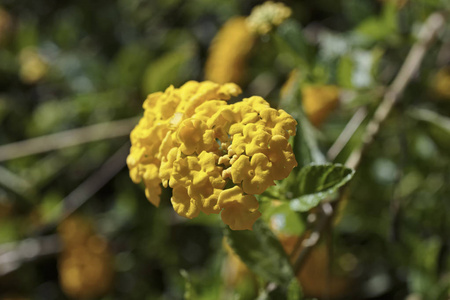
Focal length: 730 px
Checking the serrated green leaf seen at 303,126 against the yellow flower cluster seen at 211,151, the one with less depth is the yellow flower cluster.
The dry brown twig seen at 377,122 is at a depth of 0.186 meters.
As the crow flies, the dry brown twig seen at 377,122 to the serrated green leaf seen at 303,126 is 0.028 meters.
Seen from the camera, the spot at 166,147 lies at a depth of 0.145 meters.
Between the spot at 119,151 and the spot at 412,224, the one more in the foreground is the spot at 412,224.
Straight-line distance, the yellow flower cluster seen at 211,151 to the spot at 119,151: 0.130 meters.
